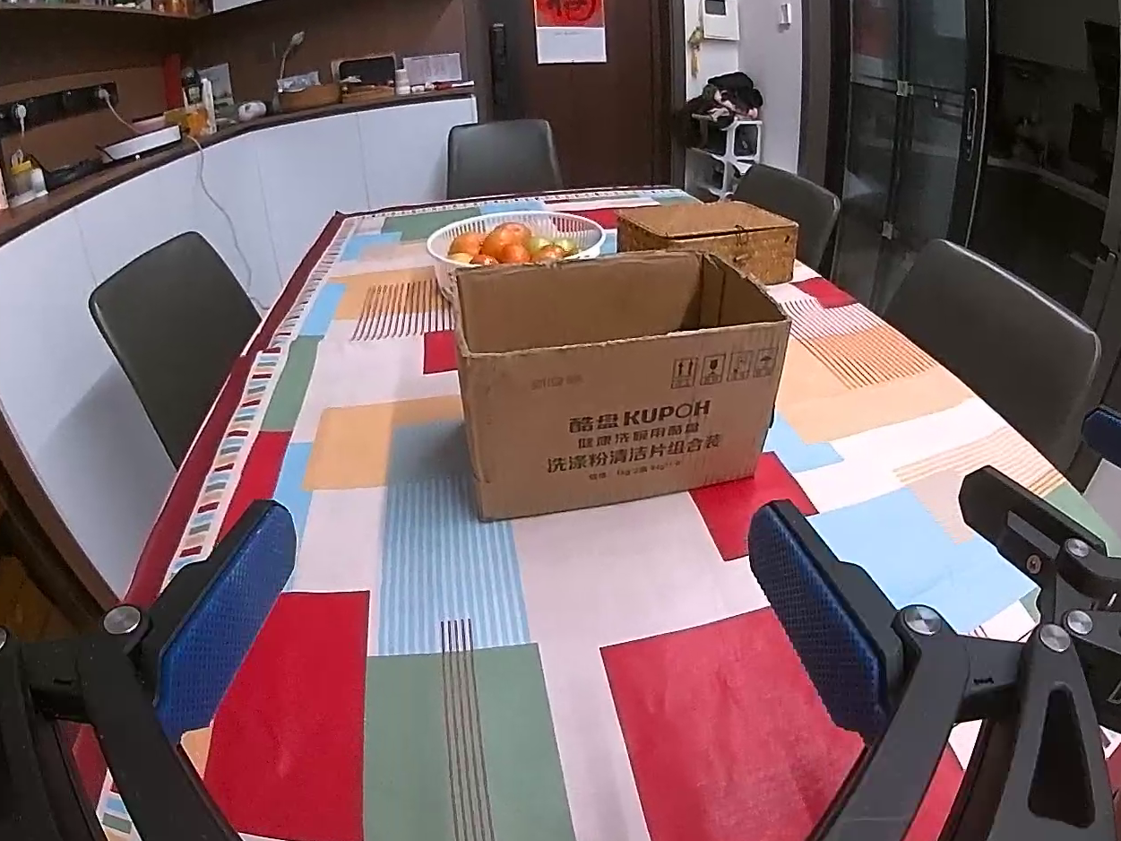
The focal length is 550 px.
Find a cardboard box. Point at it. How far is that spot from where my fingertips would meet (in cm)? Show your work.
Where the fingertips would meet: pixel (521, 491), depth ≈ 13.1 cm
Cardboard box: pixel (609, 379), depth ≈ 35.4 cm
Ahead = object depth - fingertip depth = 35.4 - 13.1 = 22.3 cm
Right of the fingertips ≈ 5.7 cm
Down from the fingertips ≈ -1.4 cm
Total distance = √(ahead² + right² + down²) = √(22.3² + 5.7² + (-1.4)²) = 23.1 cm
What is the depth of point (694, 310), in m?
0.51
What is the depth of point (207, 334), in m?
0.91
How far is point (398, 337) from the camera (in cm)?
67.9
